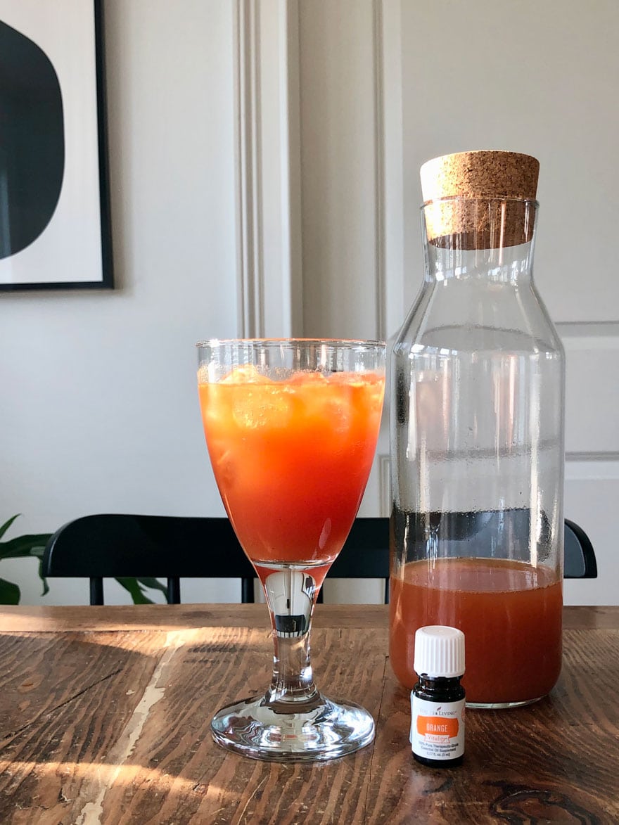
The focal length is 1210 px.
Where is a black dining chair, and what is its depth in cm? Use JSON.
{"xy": [219, 551], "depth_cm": 95.8}
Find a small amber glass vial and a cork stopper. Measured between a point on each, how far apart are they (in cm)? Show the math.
Small amber glass vial: at (438, 697), depth: about 52.3 cm
Cork stopper: at (480, 199), depth: about 59.4 cm
Gap in the image plane: about 22.9 cm
Depth gap = 59.4 - 52.3 = 7.1 cm
Distance = sqrt(gap in the image plane^2 + depth gap^2) = sqrt(22.9^2 + 7.1^2) = 24.0 cm
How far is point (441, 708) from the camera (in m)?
0.521
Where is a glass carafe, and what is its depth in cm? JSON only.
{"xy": [480, 449], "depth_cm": 59.9}
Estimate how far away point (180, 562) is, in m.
0.956
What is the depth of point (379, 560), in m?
0.959
